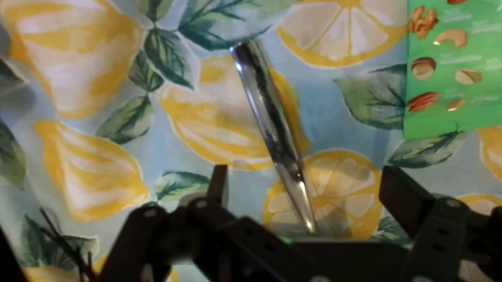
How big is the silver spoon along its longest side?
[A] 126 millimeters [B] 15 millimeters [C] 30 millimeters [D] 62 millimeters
A
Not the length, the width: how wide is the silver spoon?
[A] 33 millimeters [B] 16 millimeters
B
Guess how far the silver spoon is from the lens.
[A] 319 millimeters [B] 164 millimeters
B
